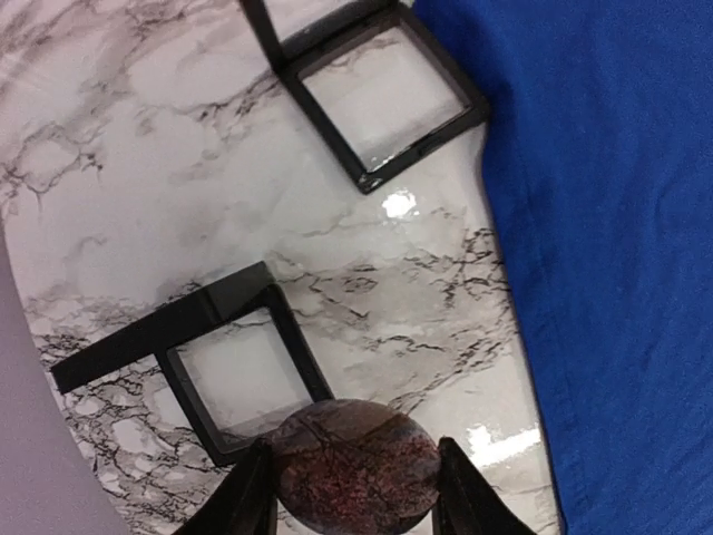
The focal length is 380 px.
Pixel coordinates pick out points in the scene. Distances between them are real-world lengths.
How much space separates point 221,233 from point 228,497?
123 mm

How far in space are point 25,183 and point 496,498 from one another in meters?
0.270

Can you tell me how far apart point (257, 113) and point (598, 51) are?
0.179m

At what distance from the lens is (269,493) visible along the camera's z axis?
3.29 inches

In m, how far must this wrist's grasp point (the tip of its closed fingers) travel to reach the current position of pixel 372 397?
0.073

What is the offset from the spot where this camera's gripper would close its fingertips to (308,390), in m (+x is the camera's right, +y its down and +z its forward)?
(-0.020, 0.004, 0.068)

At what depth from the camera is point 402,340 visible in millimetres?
163

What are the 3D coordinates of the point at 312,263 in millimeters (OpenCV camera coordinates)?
(-17, 1, 164)

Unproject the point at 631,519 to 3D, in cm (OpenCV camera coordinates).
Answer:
(17.6, 16.3, 15.6)

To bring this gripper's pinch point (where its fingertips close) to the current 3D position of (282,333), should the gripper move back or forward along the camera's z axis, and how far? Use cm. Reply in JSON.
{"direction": "forward", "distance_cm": 6.6}

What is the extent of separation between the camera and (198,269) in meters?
0.165

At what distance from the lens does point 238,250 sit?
0.164 meters

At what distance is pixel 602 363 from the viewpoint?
0.513 ft

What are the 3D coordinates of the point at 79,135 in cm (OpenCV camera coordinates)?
(-15.3, -7.1, 16.6)

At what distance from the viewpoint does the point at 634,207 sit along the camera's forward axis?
15.3 centimetres

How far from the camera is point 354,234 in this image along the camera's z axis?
16.3cm

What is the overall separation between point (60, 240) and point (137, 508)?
0.545 feet

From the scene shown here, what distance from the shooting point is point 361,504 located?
0.242 feet

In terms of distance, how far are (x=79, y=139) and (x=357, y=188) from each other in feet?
0.520

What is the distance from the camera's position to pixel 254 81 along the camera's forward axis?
162 millimetres

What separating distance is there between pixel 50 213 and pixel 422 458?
0.726ft

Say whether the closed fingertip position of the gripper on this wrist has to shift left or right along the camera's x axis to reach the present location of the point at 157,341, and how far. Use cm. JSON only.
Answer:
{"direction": "left", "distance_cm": 5.5}
